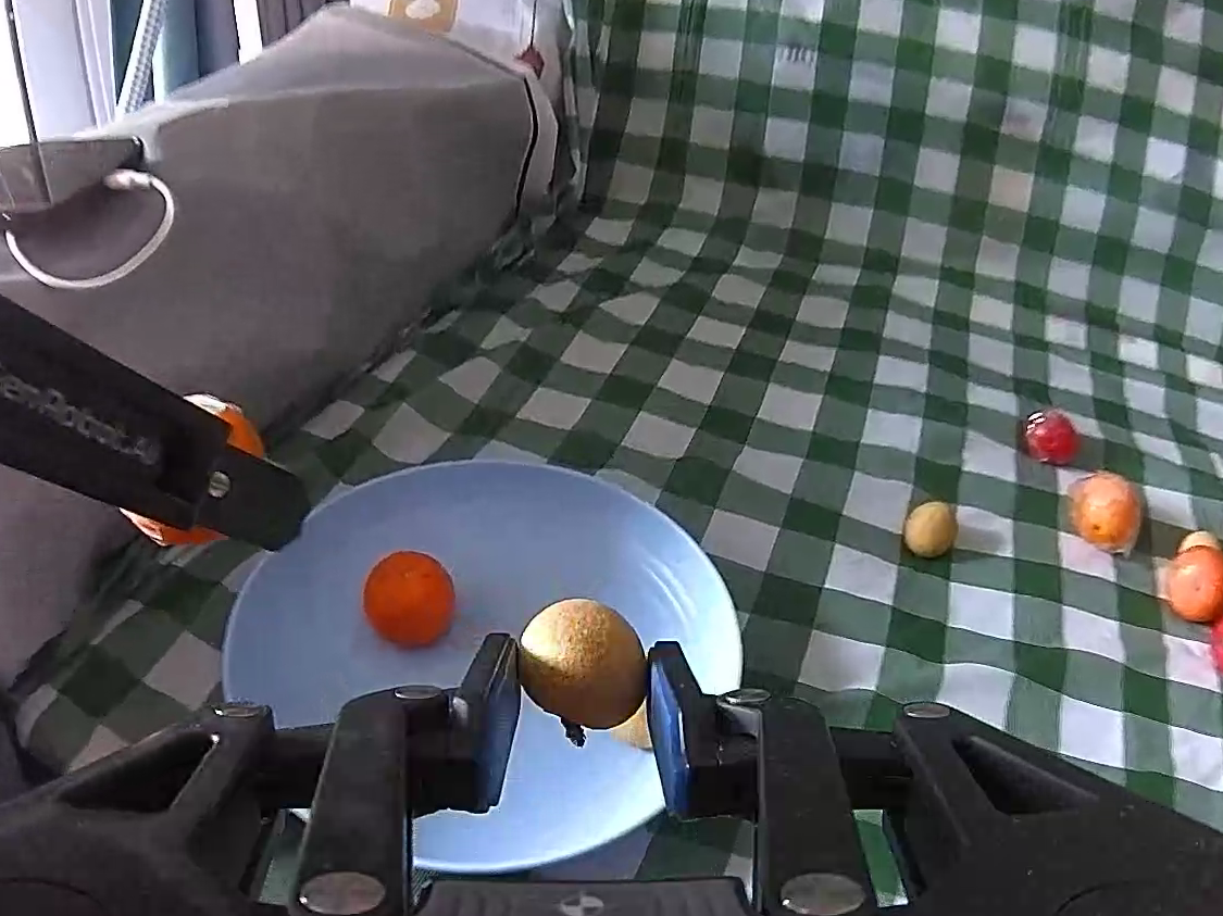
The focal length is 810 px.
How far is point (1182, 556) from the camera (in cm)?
33.1
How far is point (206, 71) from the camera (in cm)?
77.5
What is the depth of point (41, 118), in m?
0.872
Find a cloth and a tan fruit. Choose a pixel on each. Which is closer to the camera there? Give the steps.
Cloth: at (921, 176), depth ≈ 56.4 cm
Tan fruit: at (584, 660), depth ≈ 12.5 cm
Compare the depths: 12.5 < 56.4
Closer: tan fruit
